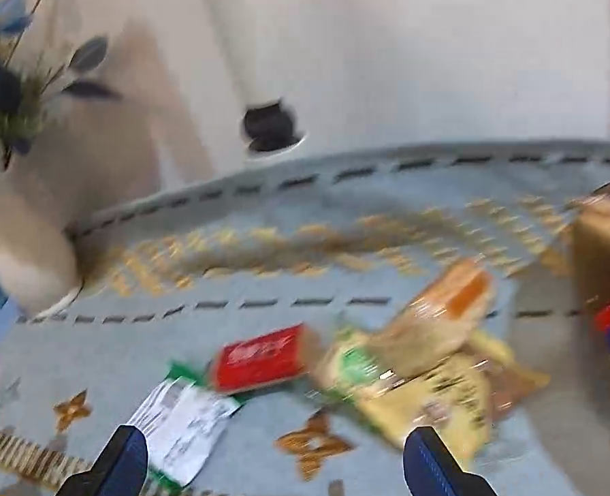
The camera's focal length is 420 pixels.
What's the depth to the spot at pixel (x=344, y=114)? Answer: 32.1 centimeters.
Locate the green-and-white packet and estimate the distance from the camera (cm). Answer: (x=186, y=427), 21.8 centimeters
